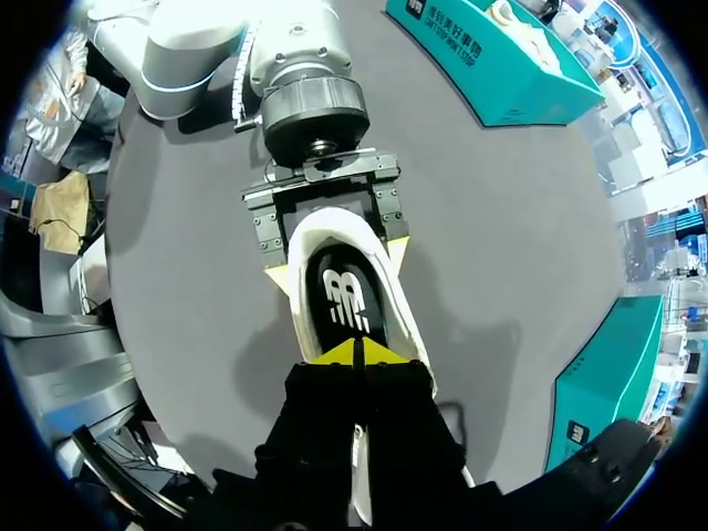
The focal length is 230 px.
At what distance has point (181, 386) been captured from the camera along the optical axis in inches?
7.91

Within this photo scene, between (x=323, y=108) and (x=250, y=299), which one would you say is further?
(x=250, y=299)

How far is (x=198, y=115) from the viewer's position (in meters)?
0.239

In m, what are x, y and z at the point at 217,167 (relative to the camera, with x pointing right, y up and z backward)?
(-0.172, 0.106, -0.234)

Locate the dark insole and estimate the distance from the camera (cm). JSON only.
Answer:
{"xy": [349, 300], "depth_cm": 19.0}

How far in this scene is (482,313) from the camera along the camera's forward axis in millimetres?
239

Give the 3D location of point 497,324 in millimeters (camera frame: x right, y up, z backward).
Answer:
(167, -84, -239)

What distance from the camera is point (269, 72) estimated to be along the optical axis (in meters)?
0.142

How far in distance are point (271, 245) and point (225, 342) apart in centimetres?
13.4

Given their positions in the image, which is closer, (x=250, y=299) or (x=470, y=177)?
(x=250, y=299)

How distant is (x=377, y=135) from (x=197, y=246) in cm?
24.7

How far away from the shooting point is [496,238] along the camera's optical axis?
250 mm

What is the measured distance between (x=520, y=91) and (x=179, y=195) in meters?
0.442

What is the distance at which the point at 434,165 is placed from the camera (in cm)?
25.4

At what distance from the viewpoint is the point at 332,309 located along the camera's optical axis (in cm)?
19.0

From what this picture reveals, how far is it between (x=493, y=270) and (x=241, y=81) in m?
0.336

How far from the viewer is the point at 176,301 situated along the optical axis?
0.701 feet

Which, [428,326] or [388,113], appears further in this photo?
[388,113]
